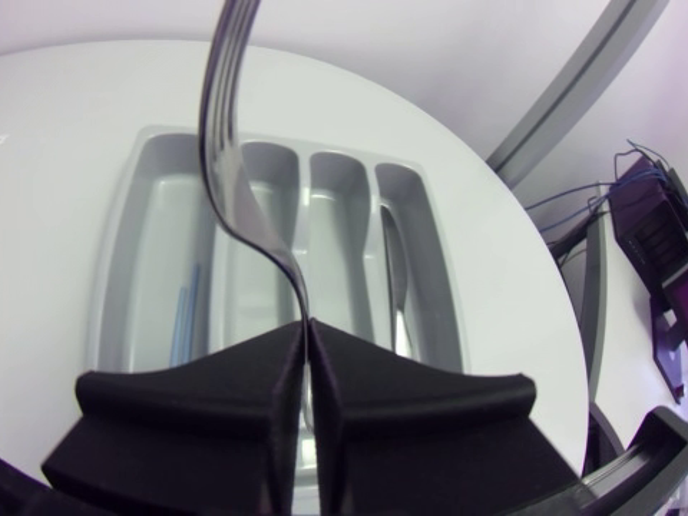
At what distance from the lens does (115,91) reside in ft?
1.021

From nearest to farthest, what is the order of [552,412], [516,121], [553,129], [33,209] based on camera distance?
[33,209] < [552,412] < [553,129] < [516,121]

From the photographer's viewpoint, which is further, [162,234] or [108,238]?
[162,234]

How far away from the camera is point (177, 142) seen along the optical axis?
249 millimetres

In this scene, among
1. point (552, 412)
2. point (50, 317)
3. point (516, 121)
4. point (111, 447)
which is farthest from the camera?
point (516, 121)

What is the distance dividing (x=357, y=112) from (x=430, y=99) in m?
0.298

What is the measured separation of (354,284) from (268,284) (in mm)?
76

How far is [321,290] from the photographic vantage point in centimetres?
27.9

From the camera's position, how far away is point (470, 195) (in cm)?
44.1

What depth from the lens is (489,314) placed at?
34.9 cm

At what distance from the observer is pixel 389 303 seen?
29.6cm

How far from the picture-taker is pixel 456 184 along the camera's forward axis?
0.442 m

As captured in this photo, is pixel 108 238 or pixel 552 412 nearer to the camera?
pixel 108 238

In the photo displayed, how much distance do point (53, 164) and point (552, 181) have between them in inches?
47.23

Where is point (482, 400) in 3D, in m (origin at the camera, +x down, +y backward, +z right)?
(0.021, -0.042, 0.021)

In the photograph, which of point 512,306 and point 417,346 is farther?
point 512,306

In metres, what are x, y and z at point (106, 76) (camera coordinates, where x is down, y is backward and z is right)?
(-0.258, -0.318, -0.332)

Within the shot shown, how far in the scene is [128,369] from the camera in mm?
194

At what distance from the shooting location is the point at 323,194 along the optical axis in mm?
332

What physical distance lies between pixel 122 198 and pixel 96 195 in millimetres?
88

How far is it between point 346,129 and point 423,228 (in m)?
0.187

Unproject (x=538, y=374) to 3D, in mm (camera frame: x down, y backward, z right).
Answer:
(146, -335, 244)

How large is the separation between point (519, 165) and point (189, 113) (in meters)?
0.513
